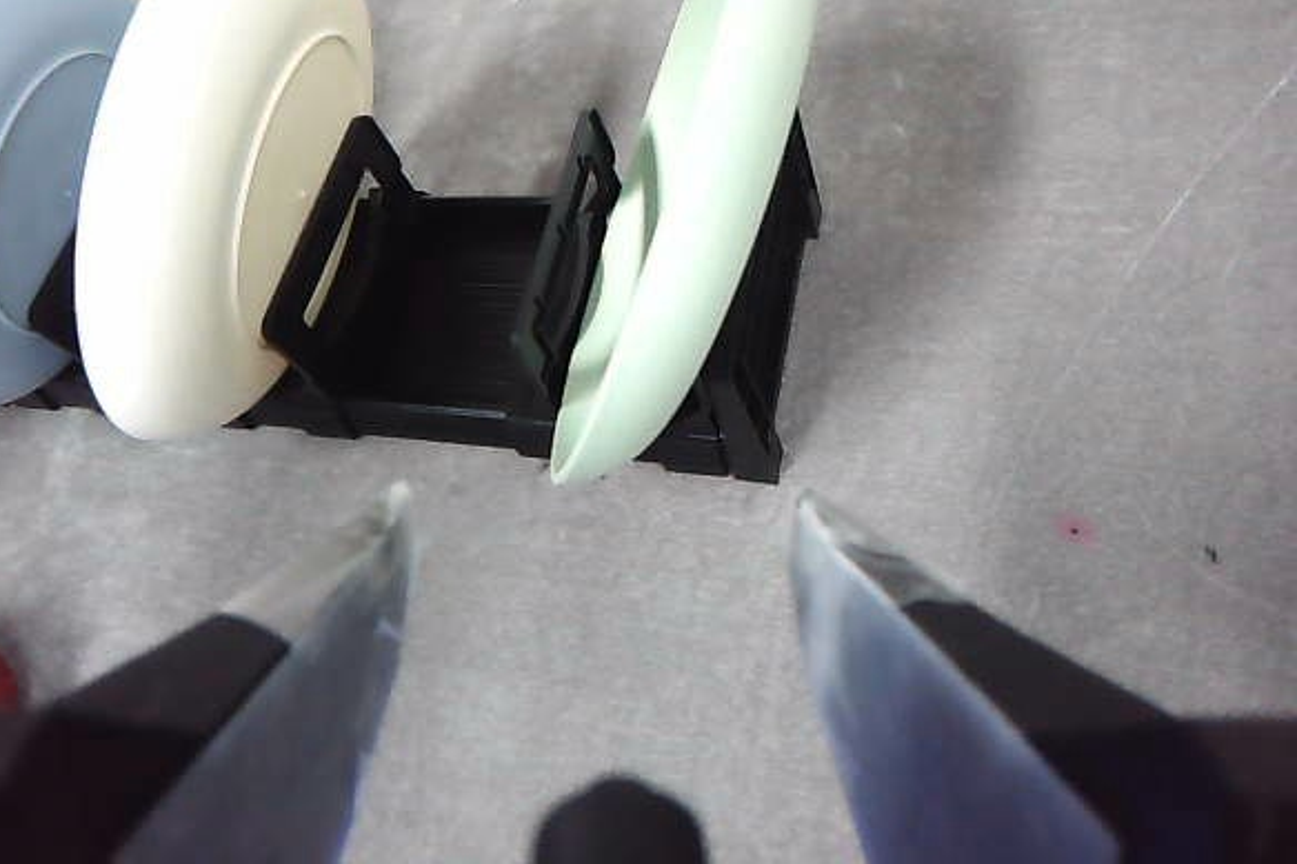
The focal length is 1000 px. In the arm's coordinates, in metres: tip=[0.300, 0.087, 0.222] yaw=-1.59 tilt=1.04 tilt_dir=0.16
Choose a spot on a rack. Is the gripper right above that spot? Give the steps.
Rack: at (429, 318)
Going straight down, the gripper lands at: (793, 827)
Gap right in the picture ≈ -0.134 m
Gap up in the picture ≈ 0.203 m
Picture right, in the arm's axes = (cos(yaw), sin(yaw)) = (cos(-1.59), sin(-1.59)) = (-0.019, -1.000)
Picture up, in the arm's axes = (-sin(yaw), cos(yaw)) = (1.000, -0.019)
Move = gap right × picture right + gap up × picture up = -0.134 × (-0.019, -1.000) + 0.203 × (1.000, -0.019) = (0.206, 0.130) m
Goal = tip + move = (0.300, 0.087) + (0.206, 0.130) = (0.506, 0.217) m
Distance to move = √(0.206² + 0.130²) = 0.244 m
Lined up (within 0.02 m)? 0.244 ≥ 0.02, so no
